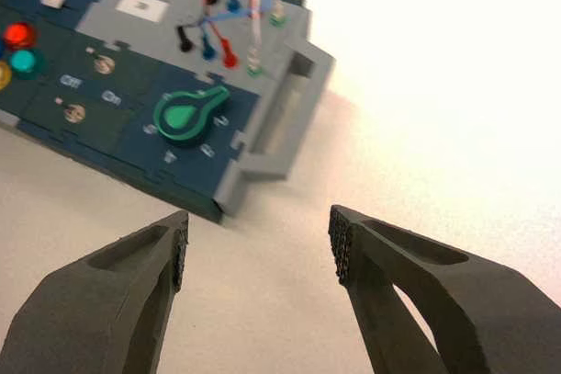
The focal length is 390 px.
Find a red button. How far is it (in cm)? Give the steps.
Position in the image: (19, 33)
Edges: (4, 35), (36, 35)
Span in pixels = 36 − 4 = 32 px
Actual span ≈ 3.1 cm
Depth = focal length × actual span / span in pixels = 390 × 3.1 / 32 = 37.8 cm
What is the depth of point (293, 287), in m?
0.367
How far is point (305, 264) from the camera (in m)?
0.373
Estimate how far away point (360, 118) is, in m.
0.413
